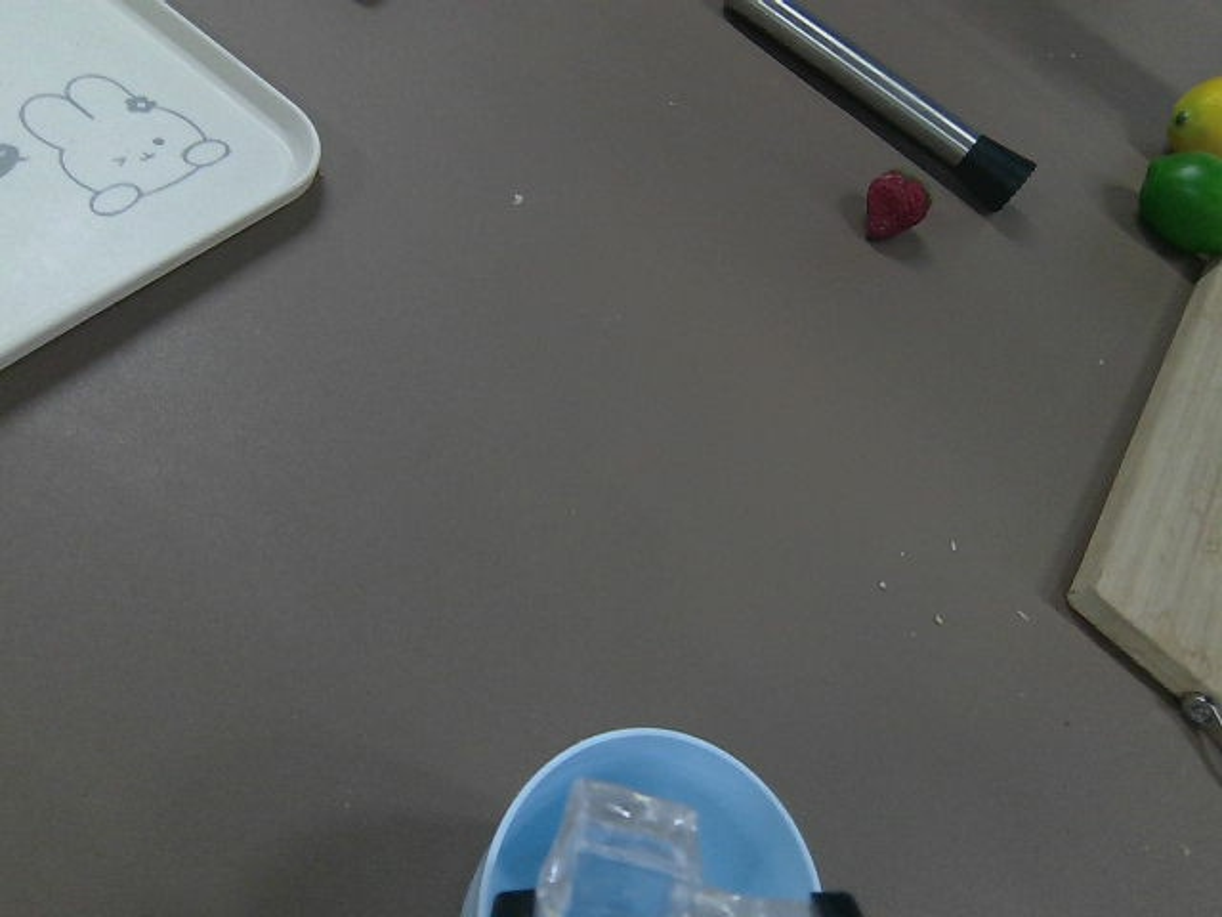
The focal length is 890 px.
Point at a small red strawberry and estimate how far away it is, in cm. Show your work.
Position in the image: (898, 199)
Endpoints: (899, 172), (899, 234)
Size in the image = 234 − 172 = 62 px
Actual size ≈ 3.0 cm
Distance = focal length × actual size ÷ size in the image = 890 × 3.0 ÷ 62 = 43.1 cm
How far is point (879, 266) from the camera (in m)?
0.450
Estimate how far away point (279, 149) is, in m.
0.357
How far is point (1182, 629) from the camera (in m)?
0.369
